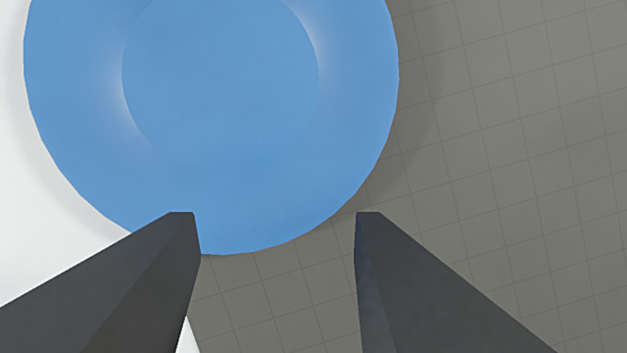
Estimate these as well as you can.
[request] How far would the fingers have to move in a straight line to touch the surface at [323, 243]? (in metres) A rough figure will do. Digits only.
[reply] 0.10
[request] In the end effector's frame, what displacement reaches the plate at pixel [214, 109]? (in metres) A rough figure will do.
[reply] left 0.04 / up 0.00 / forward 0.09
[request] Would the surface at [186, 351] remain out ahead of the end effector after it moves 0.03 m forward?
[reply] yes
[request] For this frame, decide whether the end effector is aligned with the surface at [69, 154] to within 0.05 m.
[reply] no
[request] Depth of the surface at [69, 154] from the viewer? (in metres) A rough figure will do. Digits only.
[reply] 0.17
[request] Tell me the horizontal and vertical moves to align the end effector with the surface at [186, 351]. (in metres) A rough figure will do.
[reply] left 0.06 / down 0.11
